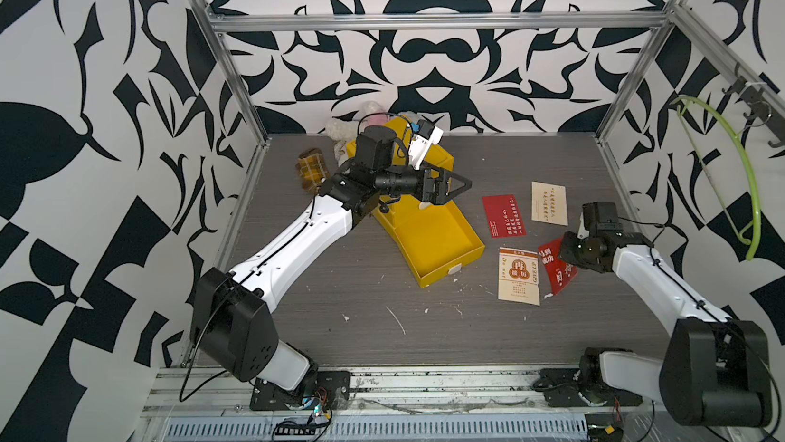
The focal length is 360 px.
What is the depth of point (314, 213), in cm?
53.3
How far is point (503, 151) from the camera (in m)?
1.242
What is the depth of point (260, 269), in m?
0.454
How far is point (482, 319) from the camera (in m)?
0.854
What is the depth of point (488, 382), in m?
0.768
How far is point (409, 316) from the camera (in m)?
0.858
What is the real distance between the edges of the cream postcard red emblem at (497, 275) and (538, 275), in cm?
10.3
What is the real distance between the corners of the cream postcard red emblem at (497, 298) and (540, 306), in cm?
10.4
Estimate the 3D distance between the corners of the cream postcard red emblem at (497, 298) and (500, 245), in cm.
14.1
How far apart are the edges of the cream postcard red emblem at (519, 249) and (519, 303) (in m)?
0.139
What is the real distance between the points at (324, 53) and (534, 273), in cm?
82.6
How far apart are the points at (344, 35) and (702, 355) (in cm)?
97.9
